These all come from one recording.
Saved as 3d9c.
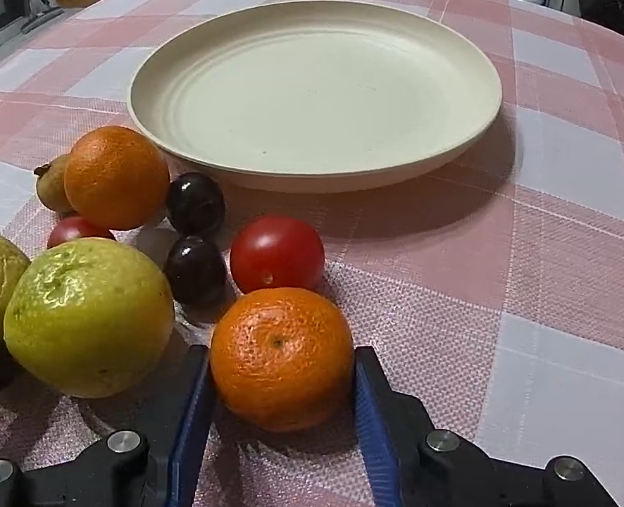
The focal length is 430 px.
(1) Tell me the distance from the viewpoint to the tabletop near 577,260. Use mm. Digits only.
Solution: 170
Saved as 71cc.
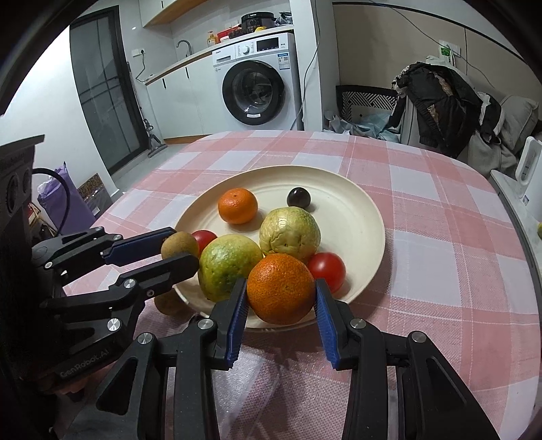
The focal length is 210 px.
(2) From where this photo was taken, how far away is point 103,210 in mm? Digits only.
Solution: 1193
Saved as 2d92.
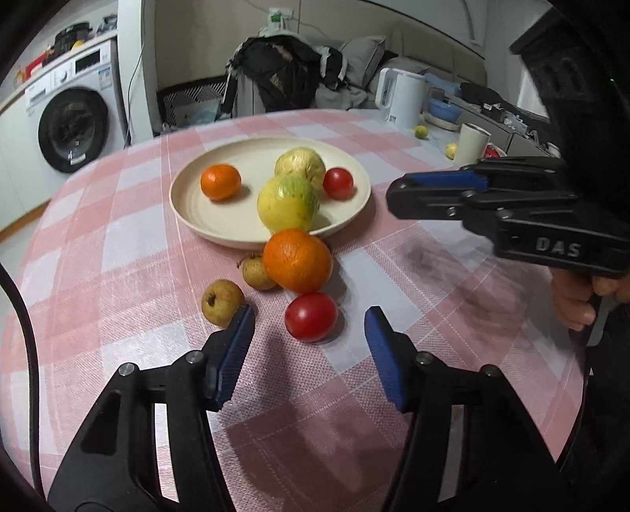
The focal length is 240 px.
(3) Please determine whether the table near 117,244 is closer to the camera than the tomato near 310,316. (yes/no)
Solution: no
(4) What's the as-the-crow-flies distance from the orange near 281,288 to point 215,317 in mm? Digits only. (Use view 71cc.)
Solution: 38
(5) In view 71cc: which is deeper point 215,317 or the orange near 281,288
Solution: orange near 281,288
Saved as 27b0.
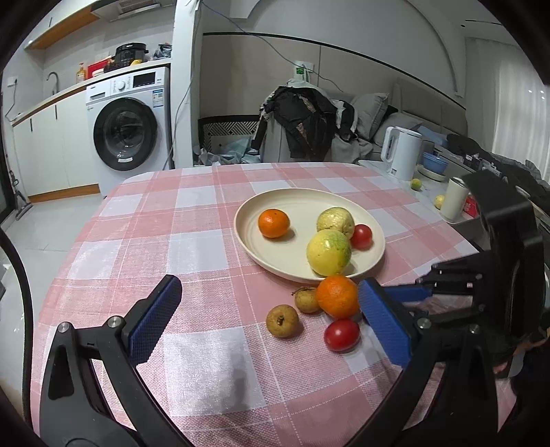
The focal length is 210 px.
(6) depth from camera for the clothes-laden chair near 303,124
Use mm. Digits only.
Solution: 1193
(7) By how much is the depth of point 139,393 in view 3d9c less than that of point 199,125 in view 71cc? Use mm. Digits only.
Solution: 1689
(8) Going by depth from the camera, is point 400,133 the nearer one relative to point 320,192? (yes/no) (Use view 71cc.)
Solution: no
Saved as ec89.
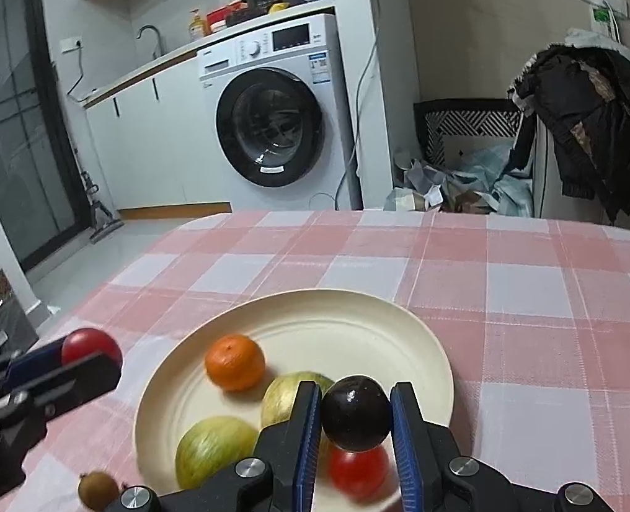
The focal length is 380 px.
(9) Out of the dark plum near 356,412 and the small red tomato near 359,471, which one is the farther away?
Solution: small red tomato
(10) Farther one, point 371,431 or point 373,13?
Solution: point 373,13
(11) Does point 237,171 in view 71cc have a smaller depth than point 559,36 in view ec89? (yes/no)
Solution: yes
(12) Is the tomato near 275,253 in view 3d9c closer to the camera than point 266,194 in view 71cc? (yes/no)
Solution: yes
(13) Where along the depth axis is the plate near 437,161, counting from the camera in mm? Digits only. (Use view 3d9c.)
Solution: 173
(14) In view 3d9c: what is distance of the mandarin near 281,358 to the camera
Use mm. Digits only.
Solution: 111
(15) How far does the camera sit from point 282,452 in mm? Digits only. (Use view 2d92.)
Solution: 116
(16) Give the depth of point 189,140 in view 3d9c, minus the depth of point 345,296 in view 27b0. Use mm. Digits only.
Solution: 30
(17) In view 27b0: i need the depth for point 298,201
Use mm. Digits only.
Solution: 410
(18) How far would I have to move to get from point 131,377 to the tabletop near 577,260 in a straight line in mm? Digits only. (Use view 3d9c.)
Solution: 185
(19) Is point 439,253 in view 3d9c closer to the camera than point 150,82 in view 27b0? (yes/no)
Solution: yes
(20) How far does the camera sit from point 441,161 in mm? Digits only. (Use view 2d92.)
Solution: 473
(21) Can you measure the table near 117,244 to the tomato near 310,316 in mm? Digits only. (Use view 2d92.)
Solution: 256
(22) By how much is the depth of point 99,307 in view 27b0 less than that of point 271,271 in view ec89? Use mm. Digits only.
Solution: 264
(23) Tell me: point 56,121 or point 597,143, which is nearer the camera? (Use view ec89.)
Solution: point 597,143
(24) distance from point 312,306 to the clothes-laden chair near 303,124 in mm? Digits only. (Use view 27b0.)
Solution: 1192
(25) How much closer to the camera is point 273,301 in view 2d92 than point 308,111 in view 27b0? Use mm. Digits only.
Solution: 983
